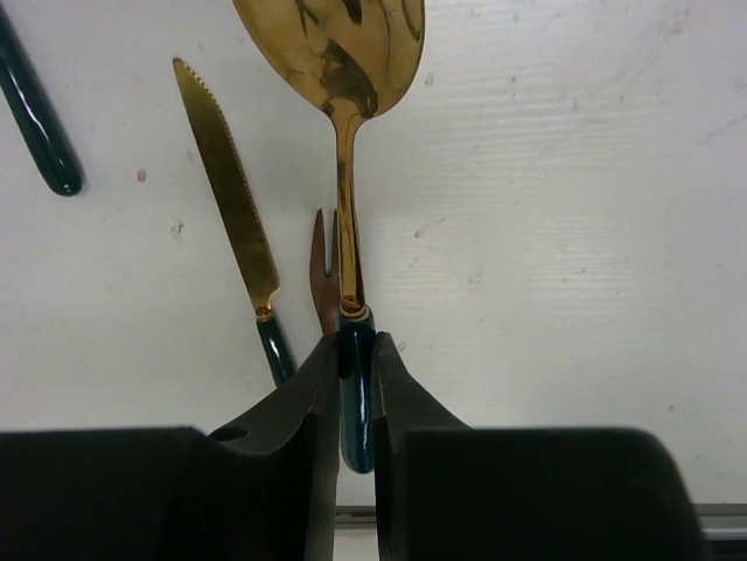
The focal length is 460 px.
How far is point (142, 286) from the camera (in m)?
0.224
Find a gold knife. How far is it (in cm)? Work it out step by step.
Position in the image: (227, 178)
Edges: (225, 222), (257, 212)
Apparent span = √((257 - 225)² + (222 - 212)²) = 34 px
True span ≈ 1.5 cm
Distance = focal length · true span / apparent span = 460 · 1.5 / 34 = 20.3 cm
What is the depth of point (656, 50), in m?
0.176
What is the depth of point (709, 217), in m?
0.203
